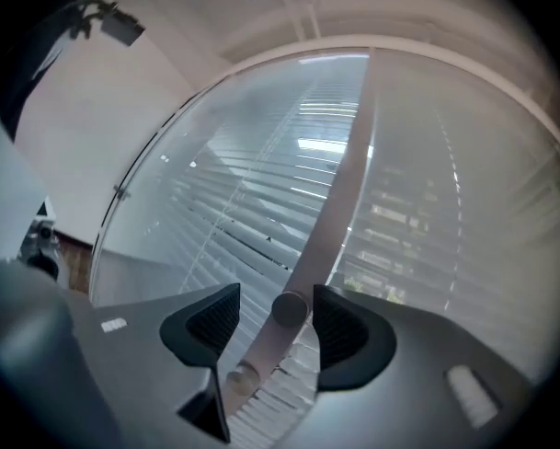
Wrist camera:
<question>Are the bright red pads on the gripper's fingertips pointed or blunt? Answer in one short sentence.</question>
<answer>The pads on the gripper's fingertips are black, not bright red, and they look blunt.</answer>
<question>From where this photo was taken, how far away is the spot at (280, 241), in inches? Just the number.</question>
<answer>6.6</answer>
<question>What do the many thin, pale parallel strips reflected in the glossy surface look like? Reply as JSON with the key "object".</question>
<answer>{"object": "window blinds"}</answer>
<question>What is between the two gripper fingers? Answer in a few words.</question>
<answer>A round grey knob</answer>
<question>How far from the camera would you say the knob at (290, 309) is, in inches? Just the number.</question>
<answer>4.2</answer>
